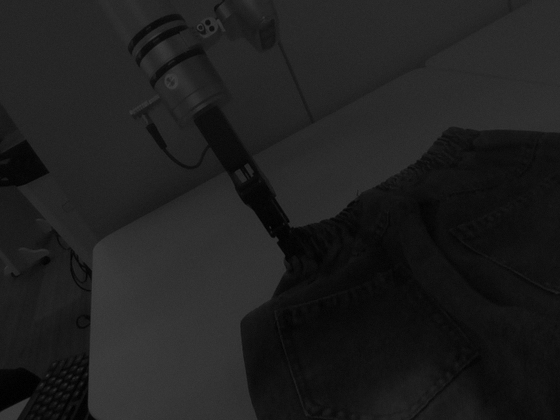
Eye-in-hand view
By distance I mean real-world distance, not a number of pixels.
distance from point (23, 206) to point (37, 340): 97.4 centimetres
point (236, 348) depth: 43.5 centimetres
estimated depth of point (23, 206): 281.5 centimetres
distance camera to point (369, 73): 84.5 centimetres
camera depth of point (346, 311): 39.8 centimetres
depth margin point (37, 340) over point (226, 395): 171.7 centimetres
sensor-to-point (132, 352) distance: 49.8 centimetres
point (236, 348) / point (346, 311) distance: 10.0 centimetres
